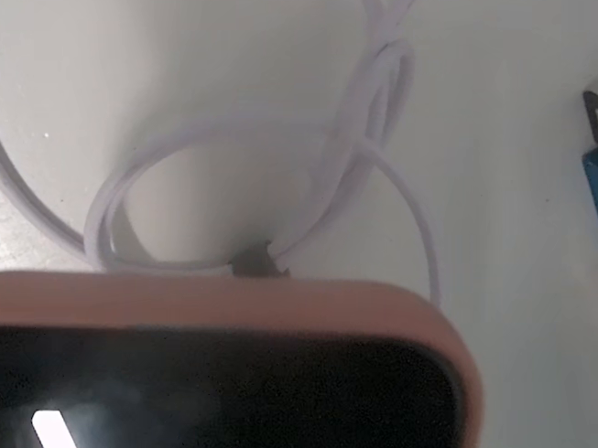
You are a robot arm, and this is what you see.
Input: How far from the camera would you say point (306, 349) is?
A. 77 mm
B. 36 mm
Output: A.
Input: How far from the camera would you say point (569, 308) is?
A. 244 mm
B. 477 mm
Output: A.
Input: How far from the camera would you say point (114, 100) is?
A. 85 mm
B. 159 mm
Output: B.
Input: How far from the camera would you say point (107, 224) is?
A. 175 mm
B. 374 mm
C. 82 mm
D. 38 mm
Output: A.
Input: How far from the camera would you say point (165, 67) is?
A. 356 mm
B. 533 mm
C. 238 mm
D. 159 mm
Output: D.
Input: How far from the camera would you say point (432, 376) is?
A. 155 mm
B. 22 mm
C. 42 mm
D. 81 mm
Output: D.
